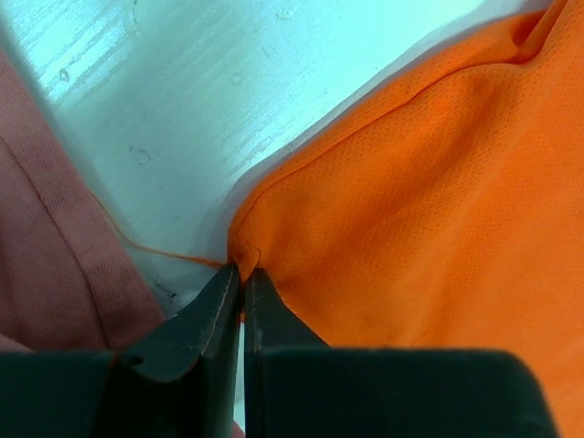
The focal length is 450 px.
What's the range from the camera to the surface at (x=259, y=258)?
roughly 14 centimetres
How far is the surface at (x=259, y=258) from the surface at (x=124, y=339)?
roughly 5 centimetres
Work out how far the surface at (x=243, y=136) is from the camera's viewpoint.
roughly 13 centimetres
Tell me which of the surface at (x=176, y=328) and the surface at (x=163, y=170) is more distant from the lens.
the surface at (x=163, y=170)
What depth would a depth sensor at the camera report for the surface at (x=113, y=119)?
roughly 12 centimetres
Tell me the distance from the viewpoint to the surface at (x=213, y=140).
roughly 13 centimetres
